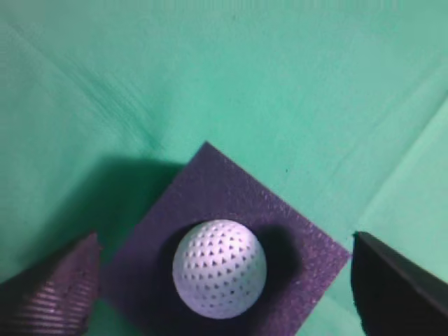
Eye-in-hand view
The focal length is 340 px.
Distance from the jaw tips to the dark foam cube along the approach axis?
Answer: 3 cm
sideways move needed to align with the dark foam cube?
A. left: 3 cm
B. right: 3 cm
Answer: B
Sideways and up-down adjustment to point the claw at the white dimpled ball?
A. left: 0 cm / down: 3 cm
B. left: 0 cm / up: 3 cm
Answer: A
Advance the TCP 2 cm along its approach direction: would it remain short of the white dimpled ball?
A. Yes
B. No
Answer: B
